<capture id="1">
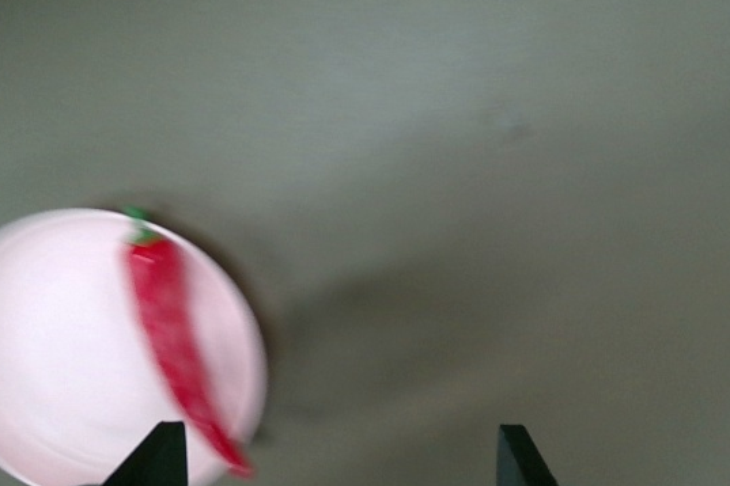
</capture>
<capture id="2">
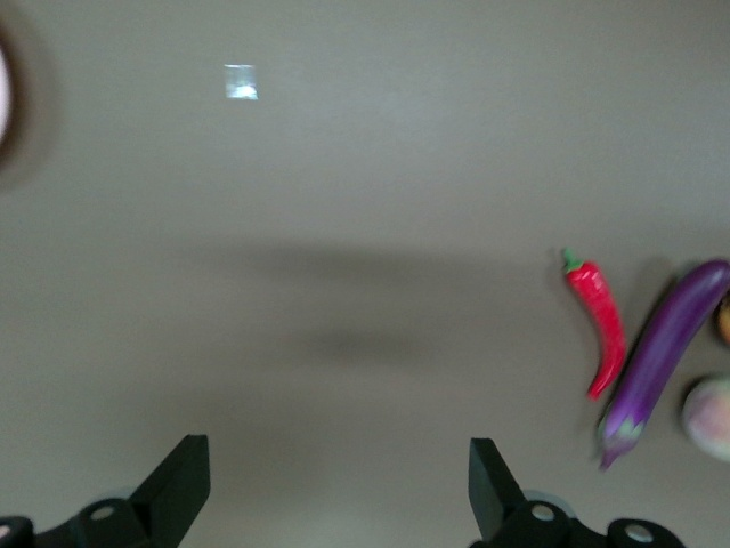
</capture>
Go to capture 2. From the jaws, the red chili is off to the right as seen in the photo.
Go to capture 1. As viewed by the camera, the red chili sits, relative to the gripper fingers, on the left.
